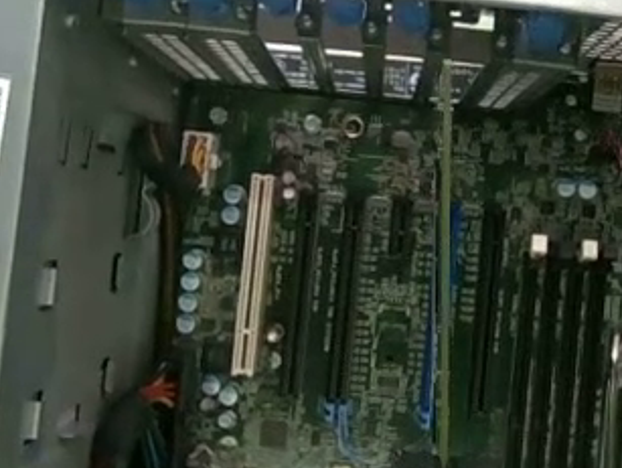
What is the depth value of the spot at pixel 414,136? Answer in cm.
It's roughly 35.3 centimetres from the lens.
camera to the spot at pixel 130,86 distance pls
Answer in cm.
It's about 29.2 centimetres away.
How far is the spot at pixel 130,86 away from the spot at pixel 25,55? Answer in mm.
Roughly 76 millimetres.
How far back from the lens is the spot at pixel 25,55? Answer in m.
Looks like 0.217 metres.
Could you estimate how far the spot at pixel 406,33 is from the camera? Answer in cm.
The spot at pixel 406,33 sits about 24.3 centimetres away.
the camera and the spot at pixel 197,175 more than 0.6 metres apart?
no
